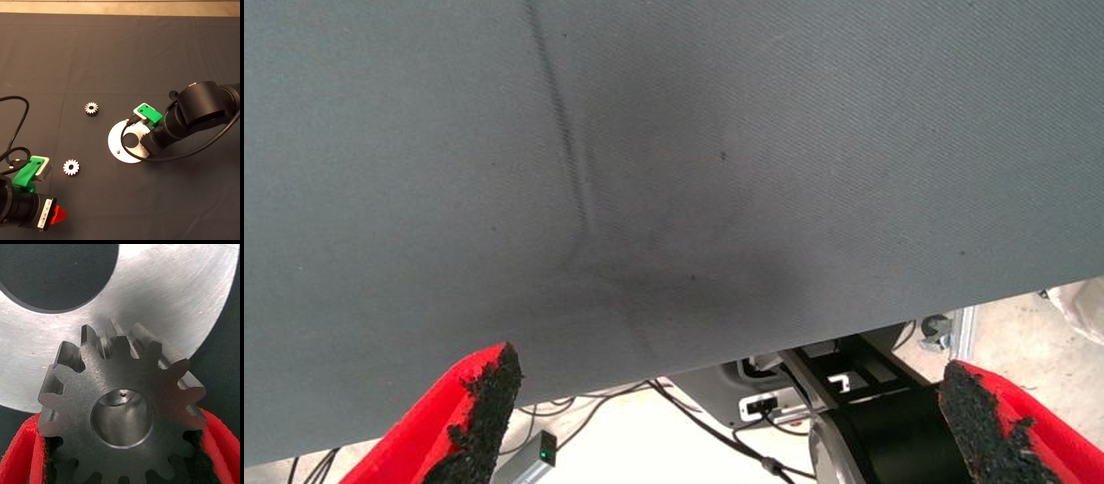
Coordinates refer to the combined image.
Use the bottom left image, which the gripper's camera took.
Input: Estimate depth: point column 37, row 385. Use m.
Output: about 0.13 metres
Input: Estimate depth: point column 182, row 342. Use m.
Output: about 0.13 metres
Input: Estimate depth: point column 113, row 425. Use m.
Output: about 0.09 metres
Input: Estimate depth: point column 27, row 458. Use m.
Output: about 0.08 metres
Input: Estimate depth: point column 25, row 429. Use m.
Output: about 0.08 metres
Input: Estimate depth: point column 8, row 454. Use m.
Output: about 0.08 metres
